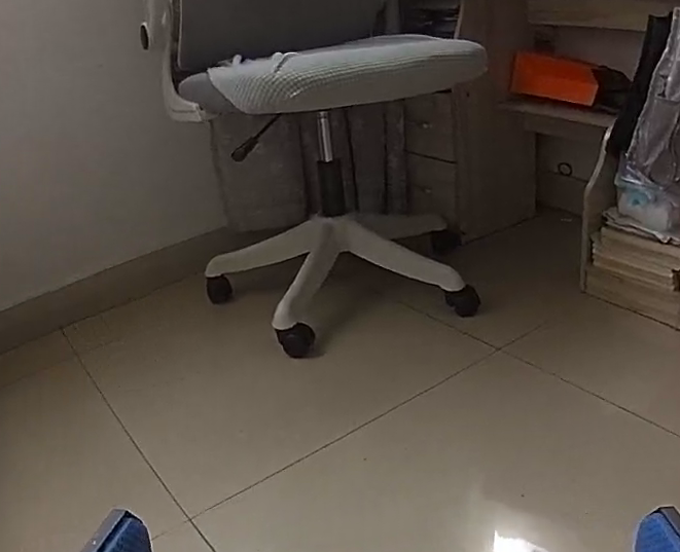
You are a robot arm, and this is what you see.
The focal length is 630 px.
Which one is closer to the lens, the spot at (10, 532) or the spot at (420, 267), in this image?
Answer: the spot at (10, 532)
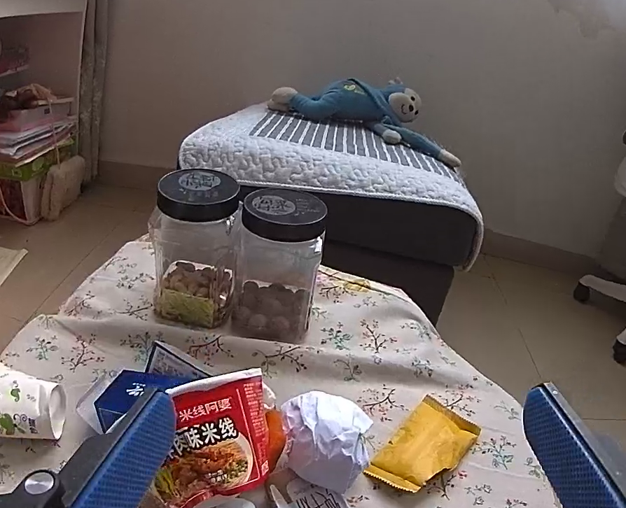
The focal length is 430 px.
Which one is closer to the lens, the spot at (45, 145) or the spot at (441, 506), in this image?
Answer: the spot at (441, 506)
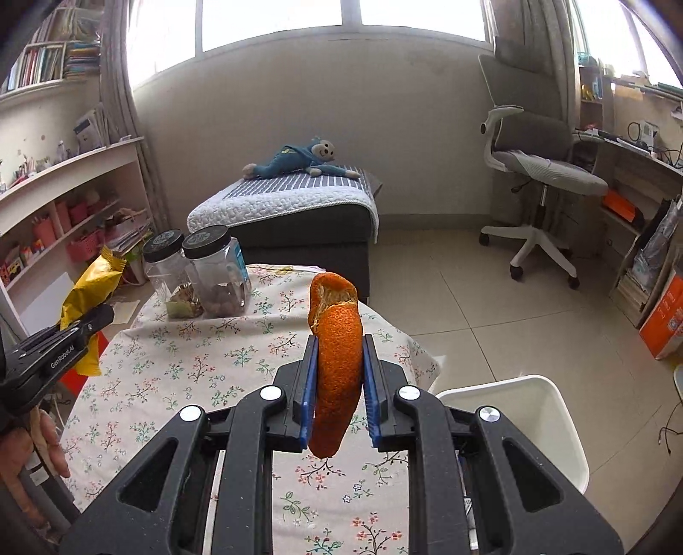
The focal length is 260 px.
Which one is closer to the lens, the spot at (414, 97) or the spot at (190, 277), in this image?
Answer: the spot at (190, 277)
